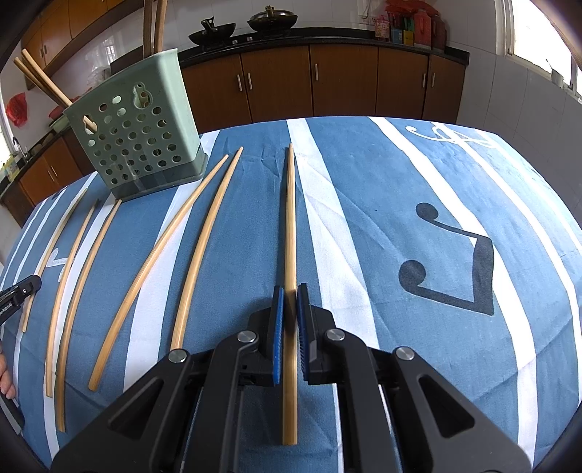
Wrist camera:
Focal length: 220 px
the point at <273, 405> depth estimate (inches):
4
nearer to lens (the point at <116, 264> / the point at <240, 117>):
point at <116, 264>
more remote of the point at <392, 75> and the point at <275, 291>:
point at <392, 75>
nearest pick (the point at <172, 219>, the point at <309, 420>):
point at <309, 420>
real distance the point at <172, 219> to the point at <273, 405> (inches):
7
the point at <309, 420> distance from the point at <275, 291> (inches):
3
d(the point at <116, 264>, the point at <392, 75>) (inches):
60
